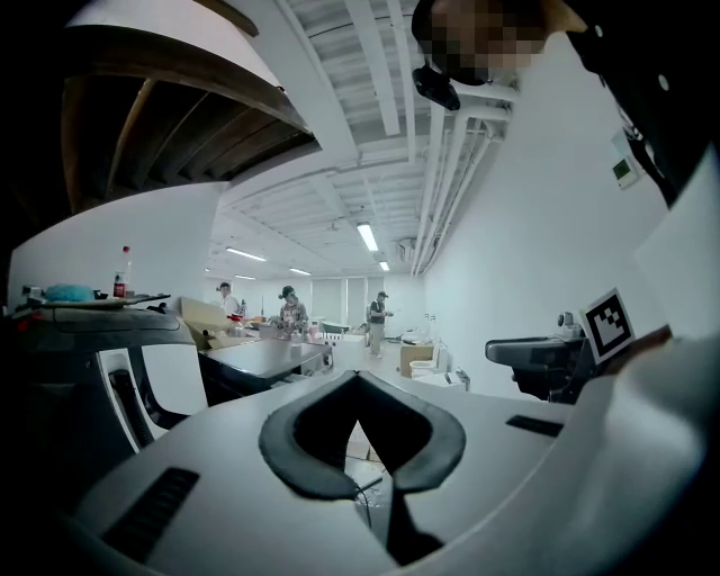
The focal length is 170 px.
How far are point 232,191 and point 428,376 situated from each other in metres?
3.367

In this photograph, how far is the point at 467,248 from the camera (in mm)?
1852

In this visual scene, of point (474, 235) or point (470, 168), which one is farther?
point (474, 235)

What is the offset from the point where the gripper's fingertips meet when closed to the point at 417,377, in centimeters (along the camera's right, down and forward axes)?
(90.3, 128.5, 217.2)

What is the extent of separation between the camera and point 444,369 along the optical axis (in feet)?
7.883

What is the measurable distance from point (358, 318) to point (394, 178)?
3.888 meters

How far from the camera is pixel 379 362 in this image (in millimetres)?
3909

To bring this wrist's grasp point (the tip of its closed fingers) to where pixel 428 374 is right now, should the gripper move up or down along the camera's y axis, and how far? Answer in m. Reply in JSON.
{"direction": "down", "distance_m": 1.263}

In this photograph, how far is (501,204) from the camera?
1.011 meters

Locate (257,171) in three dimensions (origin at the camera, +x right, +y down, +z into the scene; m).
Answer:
(-1.030, -1.207, 1.395)

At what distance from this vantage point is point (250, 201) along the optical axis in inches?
86.03

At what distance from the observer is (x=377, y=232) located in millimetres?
3325

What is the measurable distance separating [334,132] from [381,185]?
3.664ft

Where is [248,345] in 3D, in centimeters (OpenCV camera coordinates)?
(-69.7, 37.1, 94.6)

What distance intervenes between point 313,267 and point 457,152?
434.9 centimetres

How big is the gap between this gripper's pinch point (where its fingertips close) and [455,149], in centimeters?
155.8

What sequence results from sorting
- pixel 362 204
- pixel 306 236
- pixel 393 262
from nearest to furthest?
pixel 362 204 → pixel 306 236 → pixel 393 262

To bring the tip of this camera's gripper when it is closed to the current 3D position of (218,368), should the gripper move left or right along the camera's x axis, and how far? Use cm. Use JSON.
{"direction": "left", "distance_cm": 63.1}

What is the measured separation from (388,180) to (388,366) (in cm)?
363.3

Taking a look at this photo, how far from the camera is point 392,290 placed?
4.883 metres

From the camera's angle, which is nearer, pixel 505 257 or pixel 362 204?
pixel 505 257

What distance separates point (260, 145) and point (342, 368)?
14.278 ft

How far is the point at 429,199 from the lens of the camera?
5.376ft

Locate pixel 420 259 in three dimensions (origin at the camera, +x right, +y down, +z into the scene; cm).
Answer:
(152.3, -69.6, 390.5)

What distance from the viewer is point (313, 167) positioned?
138.0 cm

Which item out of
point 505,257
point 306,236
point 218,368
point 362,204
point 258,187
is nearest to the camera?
point 218,368

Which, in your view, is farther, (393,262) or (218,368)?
(393,262)
